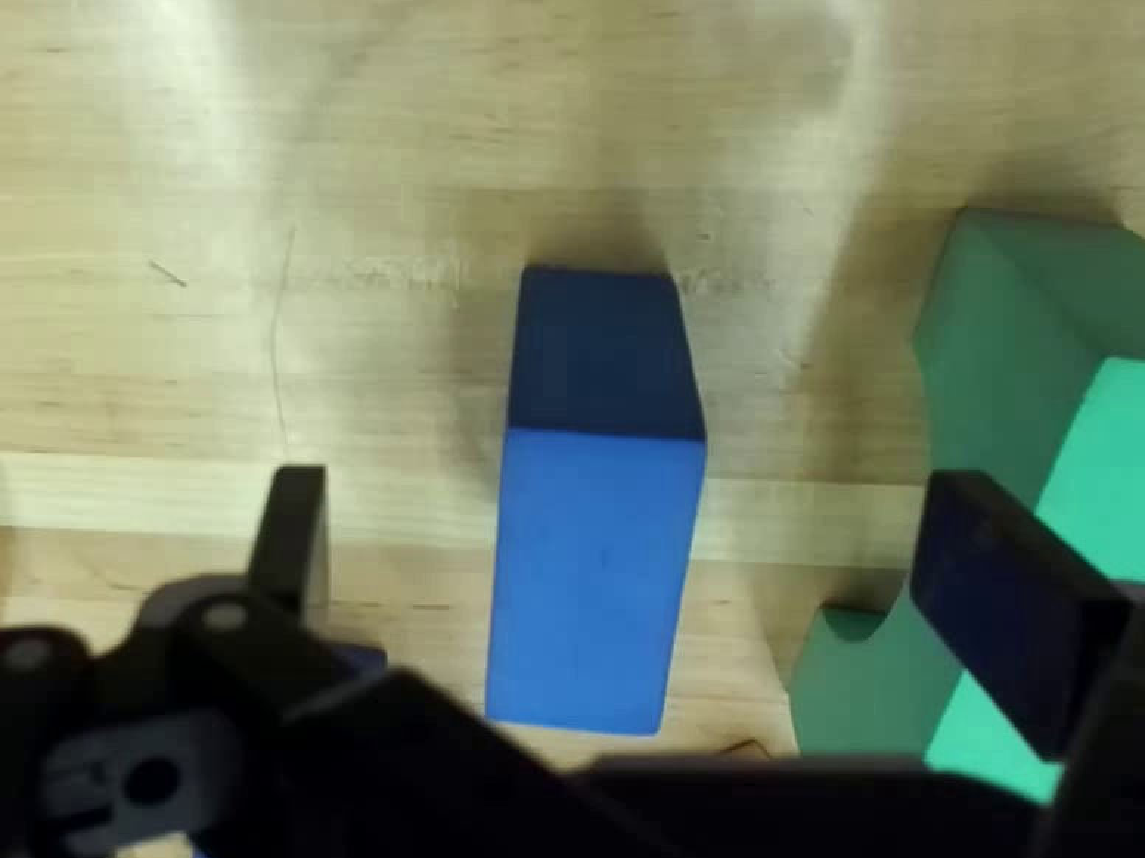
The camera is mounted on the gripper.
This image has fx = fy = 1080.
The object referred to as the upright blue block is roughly 3.9in long.
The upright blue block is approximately 1.3in in width.
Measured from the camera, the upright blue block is 7.6in away.
